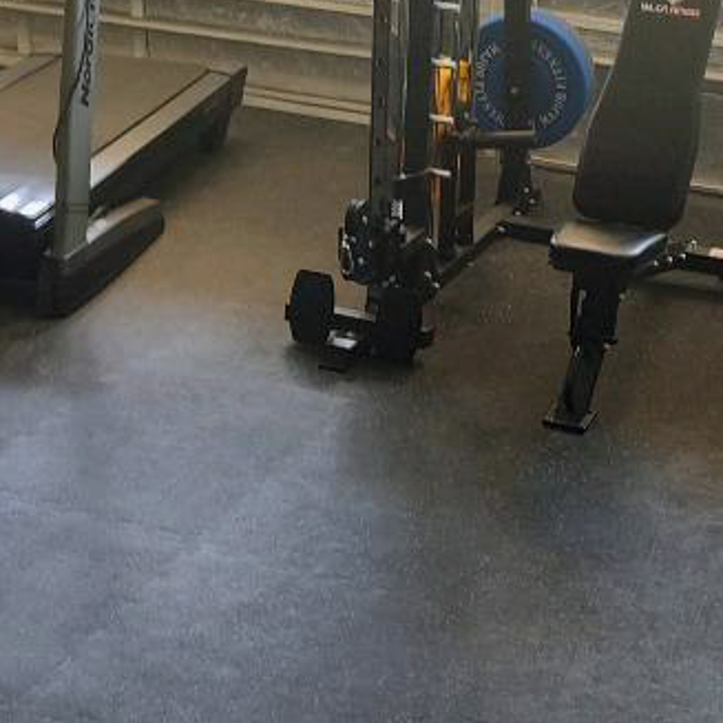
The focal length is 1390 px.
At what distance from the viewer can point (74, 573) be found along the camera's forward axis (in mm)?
2996

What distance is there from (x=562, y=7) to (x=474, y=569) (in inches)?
121

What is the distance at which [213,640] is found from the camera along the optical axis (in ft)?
9.19

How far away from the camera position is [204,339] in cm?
410

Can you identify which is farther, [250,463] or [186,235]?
[186,235]

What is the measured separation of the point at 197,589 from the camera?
296cm

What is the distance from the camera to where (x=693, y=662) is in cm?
274

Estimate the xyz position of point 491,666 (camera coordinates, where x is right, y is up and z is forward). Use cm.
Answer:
(26, -59, 273)

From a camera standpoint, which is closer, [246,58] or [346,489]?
[346,489]

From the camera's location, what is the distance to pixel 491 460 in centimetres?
347

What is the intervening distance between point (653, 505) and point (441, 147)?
144cm

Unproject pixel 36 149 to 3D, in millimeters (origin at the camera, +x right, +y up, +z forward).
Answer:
(-1111, 729, 4845)

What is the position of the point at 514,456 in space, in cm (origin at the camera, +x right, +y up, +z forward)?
(38, -24, 349)

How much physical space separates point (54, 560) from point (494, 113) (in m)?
2.26

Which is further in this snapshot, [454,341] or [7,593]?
[454,341]

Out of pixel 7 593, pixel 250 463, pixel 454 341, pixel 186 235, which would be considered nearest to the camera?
pixel 7 593

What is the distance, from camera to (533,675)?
2704mm

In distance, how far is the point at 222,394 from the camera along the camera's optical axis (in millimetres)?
3778

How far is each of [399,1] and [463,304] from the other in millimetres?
1060

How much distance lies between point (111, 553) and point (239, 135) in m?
3.16

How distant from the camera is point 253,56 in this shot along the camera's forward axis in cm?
628

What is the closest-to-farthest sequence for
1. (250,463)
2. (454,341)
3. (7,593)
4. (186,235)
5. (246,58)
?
1. (7,593)
2. (250,463)
3. (454,341)
4. (186,235)
5. (246,58)

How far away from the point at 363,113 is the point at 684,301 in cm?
213
